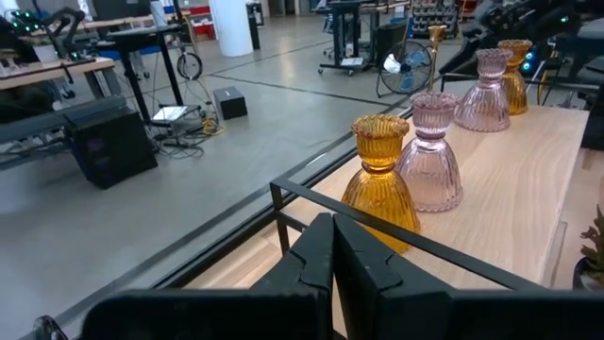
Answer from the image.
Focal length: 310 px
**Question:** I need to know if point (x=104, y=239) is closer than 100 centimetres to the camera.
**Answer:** Nope

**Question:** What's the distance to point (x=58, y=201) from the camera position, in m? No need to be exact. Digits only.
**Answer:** 2.40

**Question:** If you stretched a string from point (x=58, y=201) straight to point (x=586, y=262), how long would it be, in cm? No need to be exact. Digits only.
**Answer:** 307

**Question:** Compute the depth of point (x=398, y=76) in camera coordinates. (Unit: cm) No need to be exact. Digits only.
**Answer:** 340

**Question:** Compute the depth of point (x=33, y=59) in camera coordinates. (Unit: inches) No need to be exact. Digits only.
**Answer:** 80

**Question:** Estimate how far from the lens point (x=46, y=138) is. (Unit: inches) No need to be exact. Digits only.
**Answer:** 94

